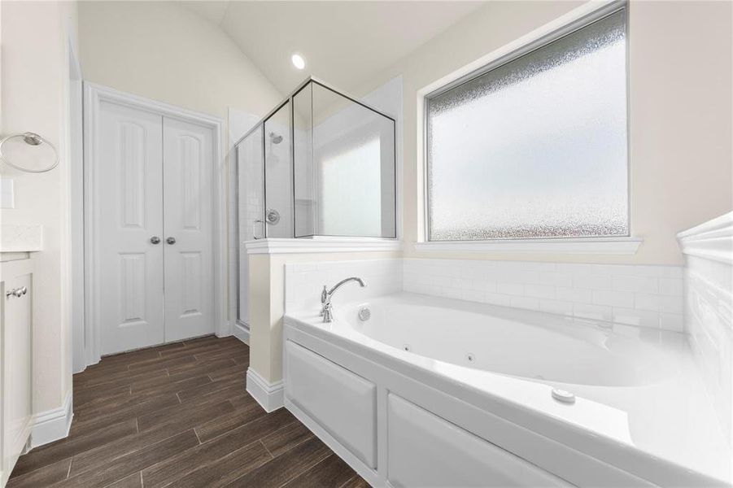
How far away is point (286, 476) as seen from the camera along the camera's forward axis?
3.80 ft

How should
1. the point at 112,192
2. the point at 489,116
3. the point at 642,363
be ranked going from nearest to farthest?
1. the point at 642,363
2. the point at 489,116
3. the point at 112,192

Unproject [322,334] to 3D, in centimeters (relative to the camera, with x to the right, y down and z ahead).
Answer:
(-20, 41, 137)

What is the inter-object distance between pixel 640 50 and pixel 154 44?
3.40 m

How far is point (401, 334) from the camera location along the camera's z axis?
1.88 m

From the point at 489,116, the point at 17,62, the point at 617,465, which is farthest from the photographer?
the point at 489,116

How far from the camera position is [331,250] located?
191 cm

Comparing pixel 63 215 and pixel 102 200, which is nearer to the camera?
pixel 63 215

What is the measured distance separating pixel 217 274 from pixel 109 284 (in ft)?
2.59

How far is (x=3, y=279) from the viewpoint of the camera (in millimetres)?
1010

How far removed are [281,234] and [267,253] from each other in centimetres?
44

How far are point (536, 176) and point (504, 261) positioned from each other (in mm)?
538

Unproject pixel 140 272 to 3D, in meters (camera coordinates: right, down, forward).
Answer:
(-1.91, 0.24, 2.54)

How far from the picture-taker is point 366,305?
186 cm

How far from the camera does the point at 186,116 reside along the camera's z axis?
2709 mm

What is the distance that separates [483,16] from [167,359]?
3.24 meters

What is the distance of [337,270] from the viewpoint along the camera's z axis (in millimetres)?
1923

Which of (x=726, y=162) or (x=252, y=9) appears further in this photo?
(x=252, y=9)

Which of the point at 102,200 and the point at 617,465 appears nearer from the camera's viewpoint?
the point at 617,465

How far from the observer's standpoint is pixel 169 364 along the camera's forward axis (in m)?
2.21

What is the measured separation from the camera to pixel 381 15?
83.9 inches

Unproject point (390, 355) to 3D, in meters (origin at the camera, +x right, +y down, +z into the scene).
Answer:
(0.08, 0.38, 1.04)

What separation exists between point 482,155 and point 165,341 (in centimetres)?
301
